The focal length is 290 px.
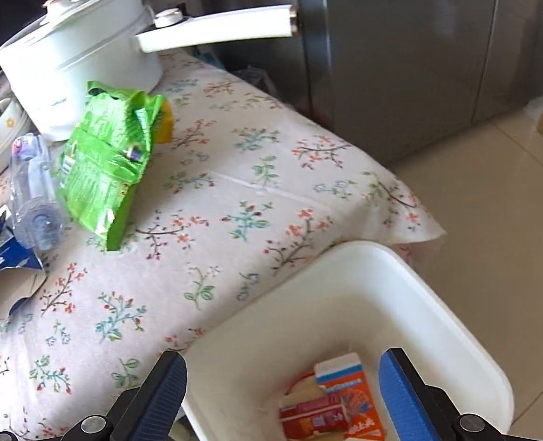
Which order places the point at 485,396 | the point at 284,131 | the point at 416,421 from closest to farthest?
the point at 416,421
the point at 485,396
the point at 284,131

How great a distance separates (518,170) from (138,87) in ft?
2.613

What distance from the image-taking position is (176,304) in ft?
0.730

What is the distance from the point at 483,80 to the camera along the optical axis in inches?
23.88

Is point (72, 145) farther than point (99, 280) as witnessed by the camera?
Yes

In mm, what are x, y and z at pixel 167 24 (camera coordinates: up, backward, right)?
(243, -348, -127)

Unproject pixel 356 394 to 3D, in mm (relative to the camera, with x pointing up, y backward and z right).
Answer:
(-209, -360, 103)

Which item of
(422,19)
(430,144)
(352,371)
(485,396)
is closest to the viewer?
(485,396)

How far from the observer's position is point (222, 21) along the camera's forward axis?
0.339 m

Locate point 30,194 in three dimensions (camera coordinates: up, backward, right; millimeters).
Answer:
(32, -264, -232)

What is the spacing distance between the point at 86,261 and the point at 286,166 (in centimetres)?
19.6

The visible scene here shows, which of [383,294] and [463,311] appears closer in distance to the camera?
[383,294]

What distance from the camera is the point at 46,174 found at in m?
0.293

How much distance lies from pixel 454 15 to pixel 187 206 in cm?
55.7

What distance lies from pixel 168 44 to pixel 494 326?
24.43 inches

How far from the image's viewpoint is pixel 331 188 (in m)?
0.269

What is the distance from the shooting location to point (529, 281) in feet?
1.529

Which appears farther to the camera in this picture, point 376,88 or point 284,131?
point 376,88

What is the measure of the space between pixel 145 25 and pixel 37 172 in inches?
9.35

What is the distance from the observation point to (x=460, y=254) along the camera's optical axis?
52.4 centimetres

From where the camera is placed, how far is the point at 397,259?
0.889 ft

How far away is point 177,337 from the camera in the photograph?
213 mm

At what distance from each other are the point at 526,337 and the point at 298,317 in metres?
0.409
